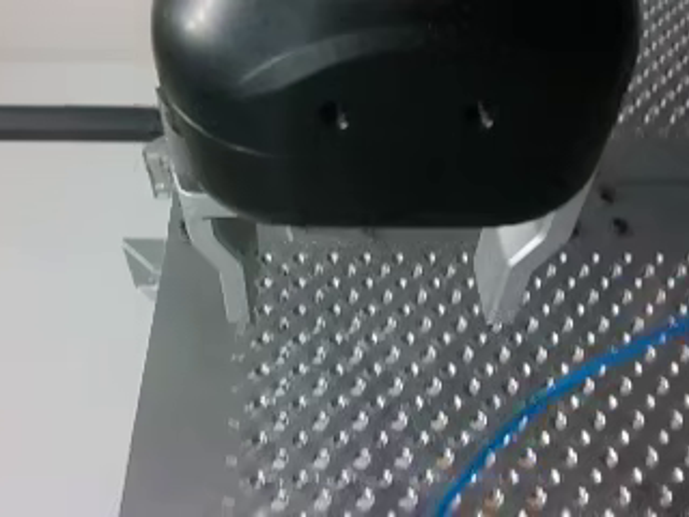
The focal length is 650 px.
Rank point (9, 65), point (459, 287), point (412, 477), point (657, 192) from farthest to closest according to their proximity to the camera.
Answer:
point (9, 65) > point (657, 192) > point (459, 287) > point (412, 477)

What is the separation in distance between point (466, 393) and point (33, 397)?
870 millimetres

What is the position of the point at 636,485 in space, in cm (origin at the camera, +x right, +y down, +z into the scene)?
(13.8, 10.8, 31.4)

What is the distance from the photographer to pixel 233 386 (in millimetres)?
337

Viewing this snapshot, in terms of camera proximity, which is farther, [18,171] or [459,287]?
[18,171]

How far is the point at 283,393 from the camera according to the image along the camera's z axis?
338 millimetres

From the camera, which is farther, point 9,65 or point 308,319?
point 9,65

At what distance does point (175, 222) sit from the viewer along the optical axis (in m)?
0.41

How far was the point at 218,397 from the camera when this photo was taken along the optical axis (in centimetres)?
33.3

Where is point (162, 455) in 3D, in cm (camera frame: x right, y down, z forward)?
(-8.8, 9.5, 31.1)

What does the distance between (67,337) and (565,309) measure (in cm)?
91.7

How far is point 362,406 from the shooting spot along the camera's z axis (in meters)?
0.33

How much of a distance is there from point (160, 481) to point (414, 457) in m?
0.12

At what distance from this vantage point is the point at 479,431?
32.7cm

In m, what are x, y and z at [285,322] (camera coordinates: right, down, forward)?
(-0.033, 0.036, 0.367)

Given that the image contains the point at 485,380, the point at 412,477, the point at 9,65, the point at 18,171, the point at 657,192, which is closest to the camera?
the point at 412,477

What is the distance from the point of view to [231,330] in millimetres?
360

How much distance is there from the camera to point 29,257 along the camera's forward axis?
1.18 m

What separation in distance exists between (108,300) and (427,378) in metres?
0.91

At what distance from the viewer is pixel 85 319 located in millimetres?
1103

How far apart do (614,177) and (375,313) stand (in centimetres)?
20.7

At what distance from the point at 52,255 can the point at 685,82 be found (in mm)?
1049

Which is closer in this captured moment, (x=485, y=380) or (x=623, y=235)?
(x=485, y=380)
